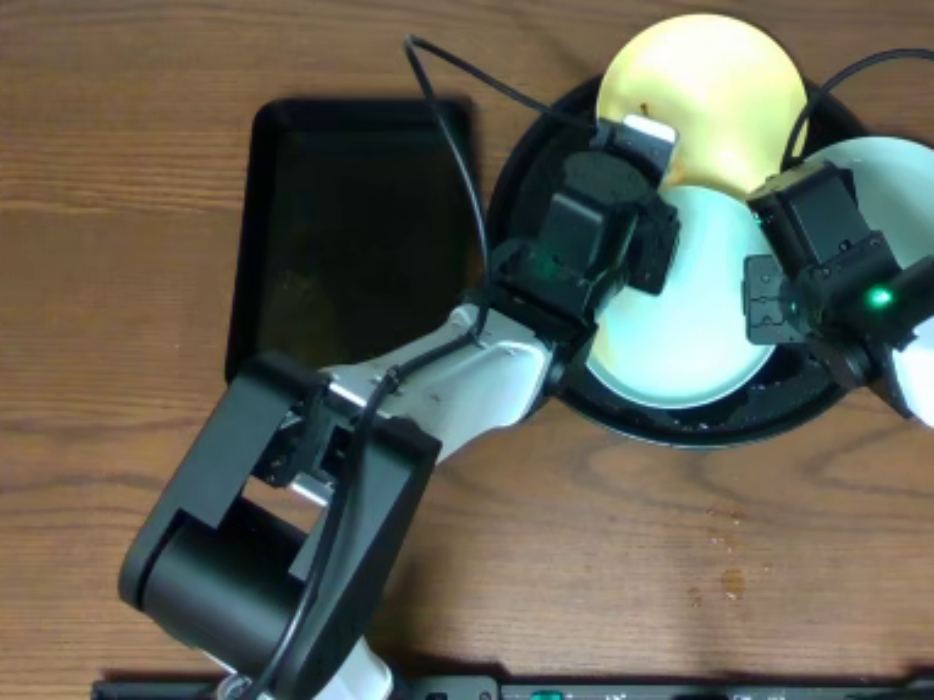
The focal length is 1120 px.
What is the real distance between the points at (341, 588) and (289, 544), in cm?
3.7
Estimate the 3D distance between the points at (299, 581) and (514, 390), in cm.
19.4
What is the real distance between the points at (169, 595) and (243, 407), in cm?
8.2
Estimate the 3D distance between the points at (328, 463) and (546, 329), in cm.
19.9
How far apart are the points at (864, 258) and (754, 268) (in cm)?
13.0
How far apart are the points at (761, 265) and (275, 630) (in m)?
0.438
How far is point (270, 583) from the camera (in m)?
0.460
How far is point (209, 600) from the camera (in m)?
0.458
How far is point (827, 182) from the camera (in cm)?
66.2
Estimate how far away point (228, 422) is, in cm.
47.5
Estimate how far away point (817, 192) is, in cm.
66.1
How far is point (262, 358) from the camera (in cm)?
48.7
